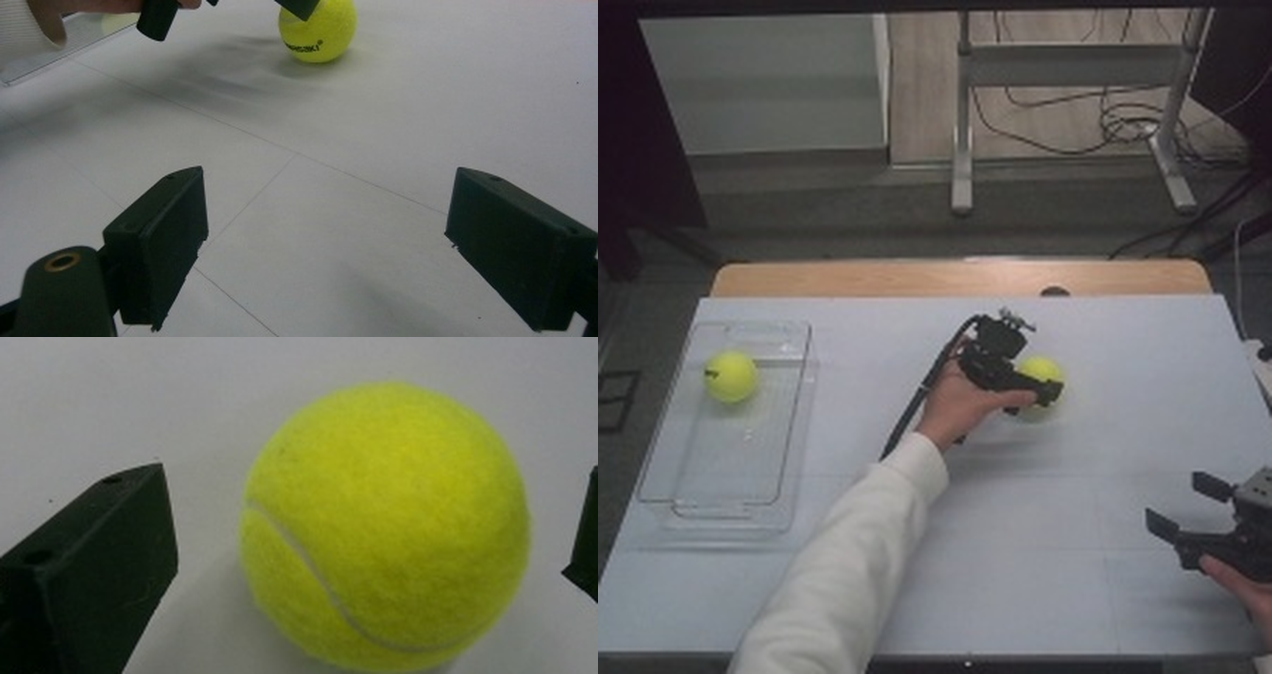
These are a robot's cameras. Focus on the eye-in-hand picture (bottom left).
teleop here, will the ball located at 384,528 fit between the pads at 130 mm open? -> Yes.
